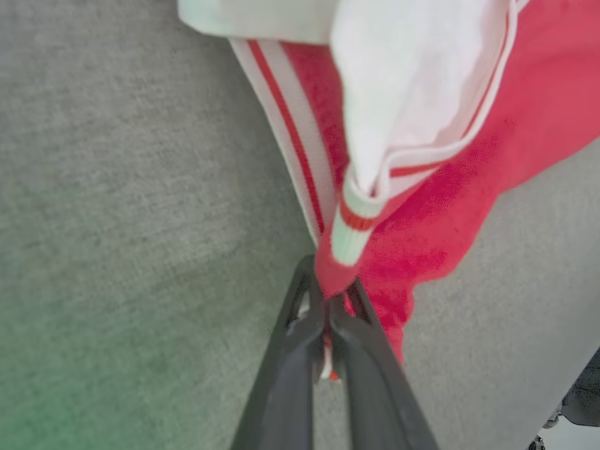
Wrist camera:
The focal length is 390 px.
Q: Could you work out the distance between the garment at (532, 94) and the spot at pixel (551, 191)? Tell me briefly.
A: About 71mm.
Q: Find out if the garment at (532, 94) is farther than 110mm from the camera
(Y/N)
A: Y
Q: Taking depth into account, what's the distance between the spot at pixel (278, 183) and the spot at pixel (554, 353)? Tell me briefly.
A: About 229mm.
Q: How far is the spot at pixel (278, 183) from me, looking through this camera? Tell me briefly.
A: 140mm, roughly.
